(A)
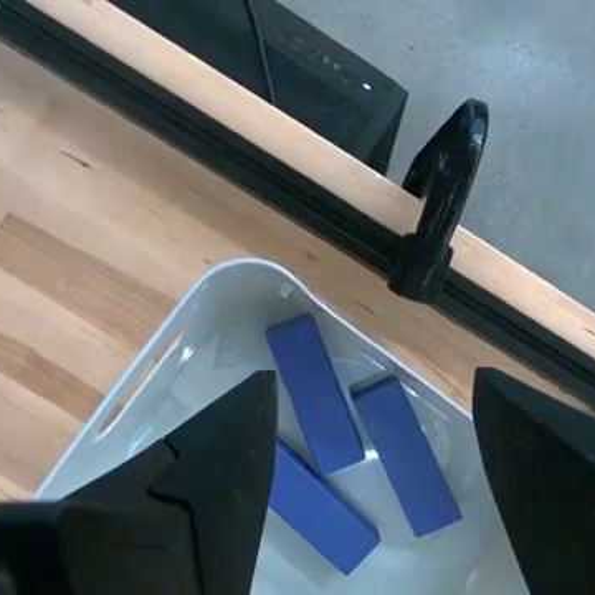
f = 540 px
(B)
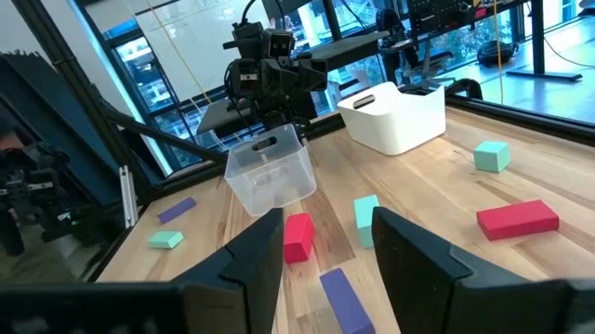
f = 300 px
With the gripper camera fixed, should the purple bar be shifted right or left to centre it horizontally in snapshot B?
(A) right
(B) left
A
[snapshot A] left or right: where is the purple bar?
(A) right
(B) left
A
